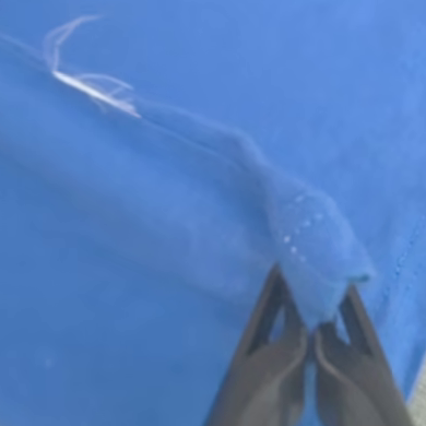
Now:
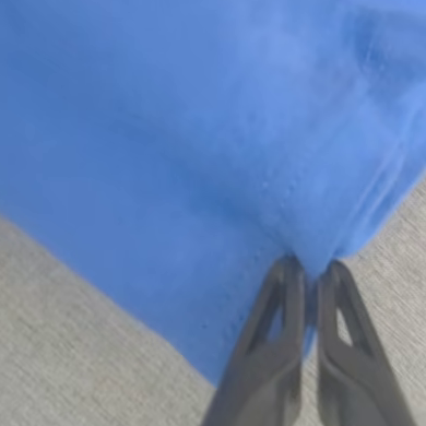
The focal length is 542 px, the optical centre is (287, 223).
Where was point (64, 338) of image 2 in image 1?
out of view
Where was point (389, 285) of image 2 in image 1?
out of view
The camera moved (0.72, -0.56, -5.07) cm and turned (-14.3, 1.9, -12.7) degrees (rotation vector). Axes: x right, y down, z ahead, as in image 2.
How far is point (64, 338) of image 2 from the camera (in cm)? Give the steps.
Same point in image 1: out of view, so can't triangulate
Estimated depth ≈ 18.4 cm
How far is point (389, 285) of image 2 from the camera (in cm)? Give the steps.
Same point in image 1: out of view, so can't triangulate
Estimated depth ≈ 19.6 cm
